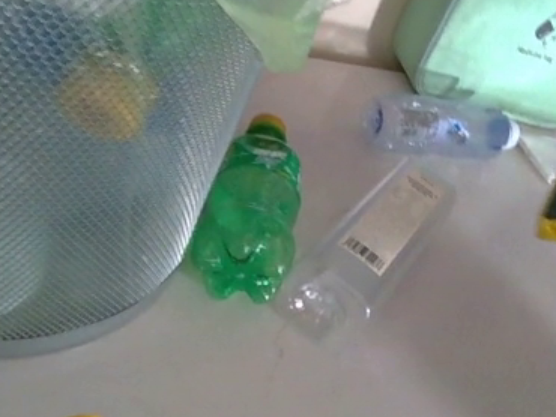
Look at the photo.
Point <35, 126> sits 21 centimeters from the camera.
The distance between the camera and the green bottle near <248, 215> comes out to 36 centimeters.
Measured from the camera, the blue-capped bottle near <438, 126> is 54 centimeters away.
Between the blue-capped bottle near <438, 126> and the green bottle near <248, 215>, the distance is 26 centimeters.
